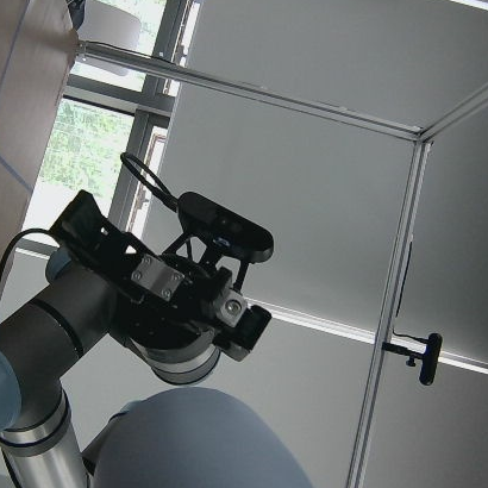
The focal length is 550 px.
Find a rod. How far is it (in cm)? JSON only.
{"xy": [114, 56], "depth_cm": 137.8}
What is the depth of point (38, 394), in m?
0.564
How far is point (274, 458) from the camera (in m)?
0.161
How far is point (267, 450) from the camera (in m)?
0.164
